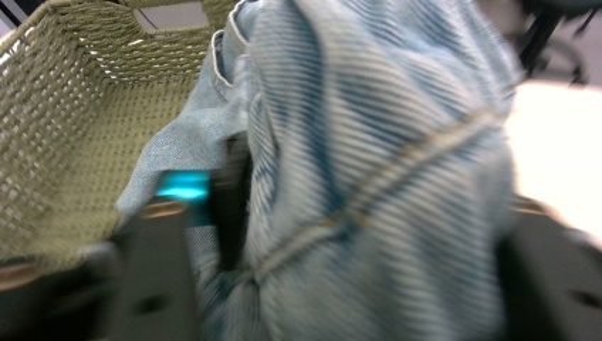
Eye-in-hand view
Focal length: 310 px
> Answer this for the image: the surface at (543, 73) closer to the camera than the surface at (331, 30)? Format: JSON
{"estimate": false}
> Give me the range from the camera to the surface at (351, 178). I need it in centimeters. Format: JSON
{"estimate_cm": 6.1}
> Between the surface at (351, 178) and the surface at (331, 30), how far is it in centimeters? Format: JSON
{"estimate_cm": 3.0}
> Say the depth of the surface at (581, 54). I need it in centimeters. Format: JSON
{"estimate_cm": 118.0}
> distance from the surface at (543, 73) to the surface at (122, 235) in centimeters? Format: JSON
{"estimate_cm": 149.7}
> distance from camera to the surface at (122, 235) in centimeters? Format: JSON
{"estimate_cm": 6.7}
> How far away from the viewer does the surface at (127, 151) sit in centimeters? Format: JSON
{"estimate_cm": 35.2}
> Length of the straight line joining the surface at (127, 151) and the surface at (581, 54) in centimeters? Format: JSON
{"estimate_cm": 157.9}
